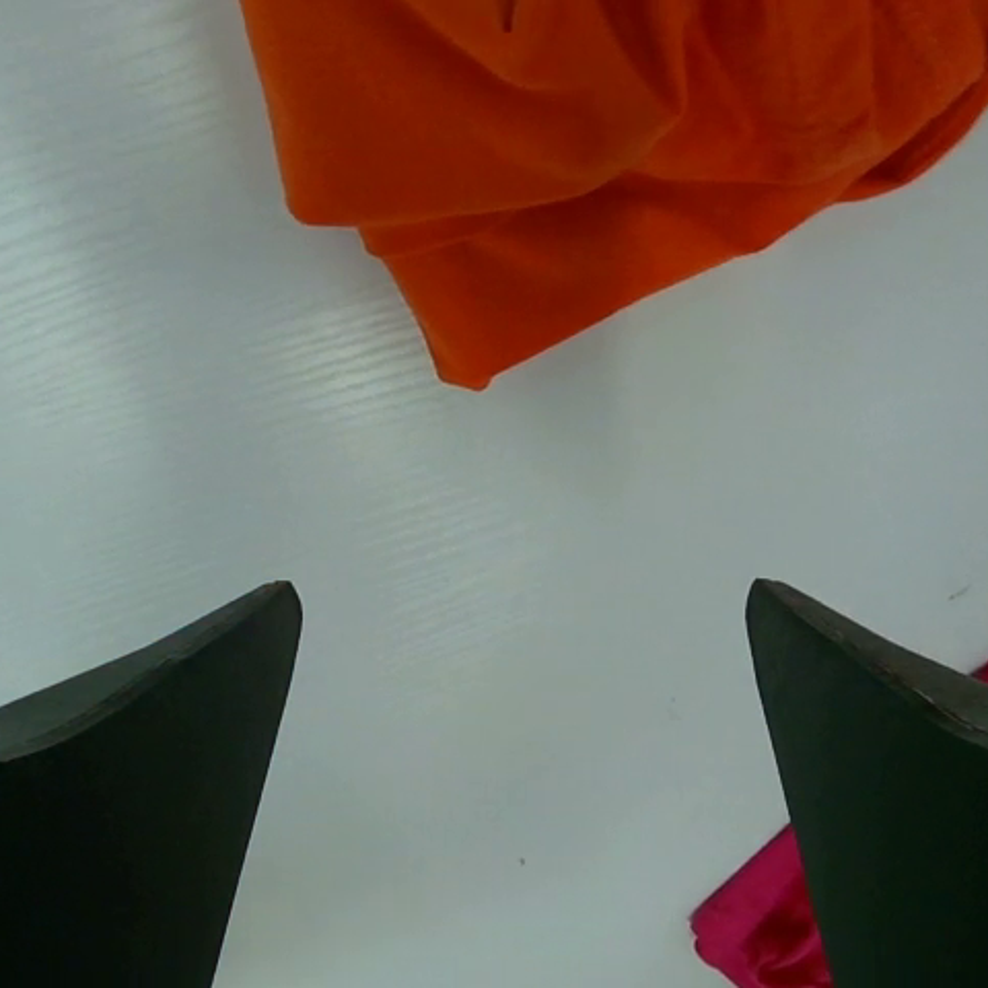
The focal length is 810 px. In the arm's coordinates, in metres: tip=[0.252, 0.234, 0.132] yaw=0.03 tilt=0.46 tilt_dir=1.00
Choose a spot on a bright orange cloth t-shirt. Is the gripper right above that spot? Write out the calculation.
Bright orange cloth t-shirt: at (540, 159)
Spot straight below the gripper: (419, 379)
Error right in the image ≈ 0.024 m
Error up in the image ≈ 0.068 m
Image right, in the arm's axes = (cos(yaw), sin(yaw)) = (cos(0.03), sin(0.03)) = (1.000, 0.030)
Image up, in the arm's axes = (-sin(yaw), cos(yaw)) = (-0.030, 1.000)
Move = error right · image right + error up · image up = 0.024 · (1.000, 0.030) + 0.068 · (-0.030, 1.000) = (0.022, 0.069) m
New position = tip + move = (0.252, 0.234) + (0.022, 0.069) = (0.274, 0.303) m
Distance to move = √(0.022² + 0.069²) = 0.072 m
Lined up (within 0.02 m)? 0.072 ≥ 0.02, so no
